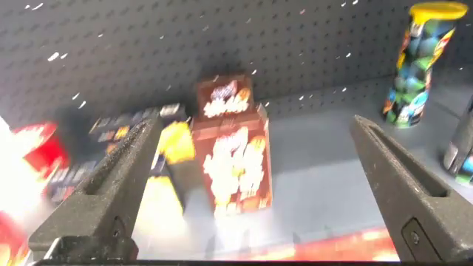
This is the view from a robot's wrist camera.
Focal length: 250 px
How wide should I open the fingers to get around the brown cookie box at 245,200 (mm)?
84 millimeters
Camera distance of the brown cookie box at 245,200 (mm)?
341 millimeters
